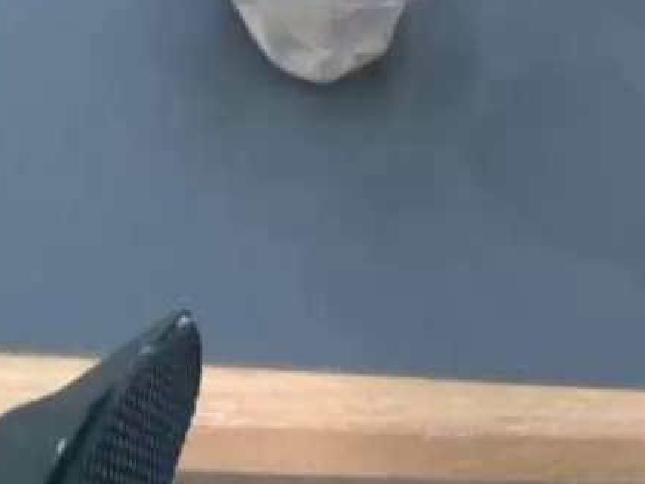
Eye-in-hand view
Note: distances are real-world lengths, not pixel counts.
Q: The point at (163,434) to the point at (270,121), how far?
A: 0.26 m.
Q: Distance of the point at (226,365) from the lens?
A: 0.26 m.
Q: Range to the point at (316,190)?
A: 0.33 m.
